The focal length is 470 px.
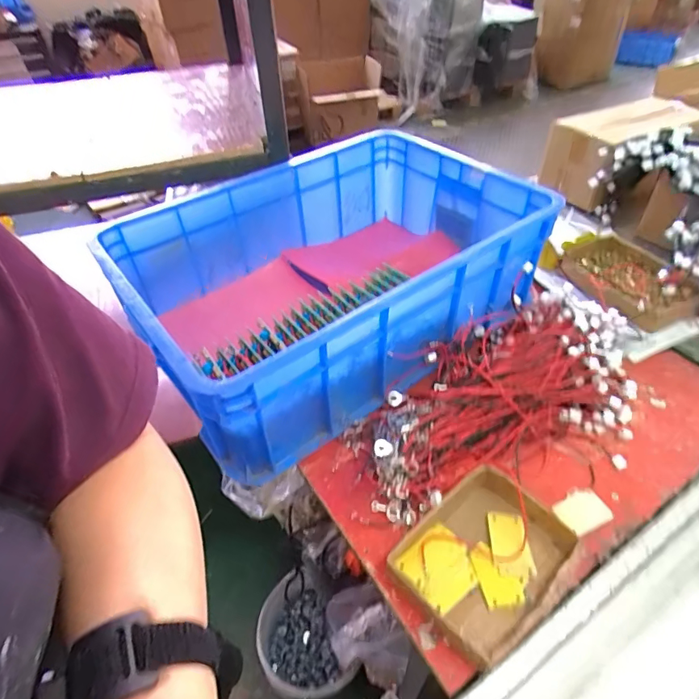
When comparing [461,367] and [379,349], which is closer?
[379,349]

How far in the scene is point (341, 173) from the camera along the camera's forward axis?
90.9cm

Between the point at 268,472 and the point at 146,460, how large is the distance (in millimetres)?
330

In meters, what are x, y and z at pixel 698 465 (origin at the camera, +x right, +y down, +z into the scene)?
(0.456, 0.151, 0.608)

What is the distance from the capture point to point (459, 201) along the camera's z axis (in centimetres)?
86.3

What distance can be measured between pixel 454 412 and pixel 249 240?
501mm

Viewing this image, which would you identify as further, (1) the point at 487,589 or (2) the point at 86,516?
(1) the point at 487,589

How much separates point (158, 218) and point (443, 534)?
2.030 feet

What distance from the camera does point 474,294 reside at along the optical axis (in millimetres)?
686

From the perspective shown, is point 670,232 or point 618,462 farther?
point 670,232

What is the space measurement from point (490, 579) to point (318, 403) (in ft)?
0.925

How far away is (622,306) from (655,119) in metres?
0.623

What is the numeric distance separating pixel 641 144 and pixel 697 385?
0.484 meters

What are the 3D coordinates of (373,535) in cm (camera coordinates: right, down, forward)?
(2.8, 22.2, 55.5)

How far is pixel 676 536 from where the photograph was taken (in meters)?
0.531

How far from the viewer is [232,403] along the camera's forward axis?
48.9 cm

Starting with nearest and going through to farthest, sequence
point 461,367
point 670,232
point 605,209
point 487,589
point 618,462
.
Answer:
point 487,589 → point 618,462 → point 461,367 → point 670,232 → point 605,209

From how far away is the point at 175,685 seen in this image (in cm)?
19.8

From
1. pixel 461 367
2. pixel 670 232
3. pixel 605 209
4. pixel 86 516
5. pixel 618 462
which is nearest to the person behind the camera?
pixel 86 516

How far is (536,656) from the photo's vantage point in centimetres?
45.2

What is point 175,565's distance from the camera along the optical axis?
0.244 m

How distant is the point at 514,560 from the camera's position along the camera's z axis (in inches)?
20.11

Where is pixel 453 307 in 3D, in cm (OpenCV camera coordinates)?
(14.9, -6.0, 66.9)
